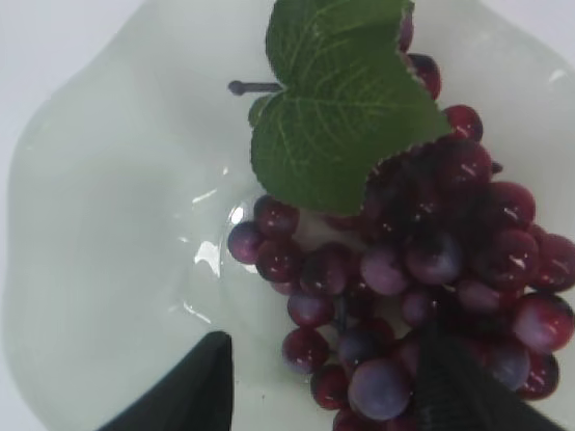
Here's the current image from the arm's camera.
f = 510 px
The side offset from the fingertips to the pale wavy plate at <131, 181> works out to 7.5 centimetres left.
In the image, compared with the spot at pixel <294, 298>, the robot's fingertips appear lower.
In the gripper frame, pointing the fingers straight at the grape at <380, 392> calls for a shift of 1.7 centimetres right and 3.1 centimetres down.
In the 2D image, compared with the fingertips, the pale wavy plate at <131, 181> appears higher.
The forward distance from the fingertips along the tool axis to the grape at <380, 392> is 3.0 centimetres.
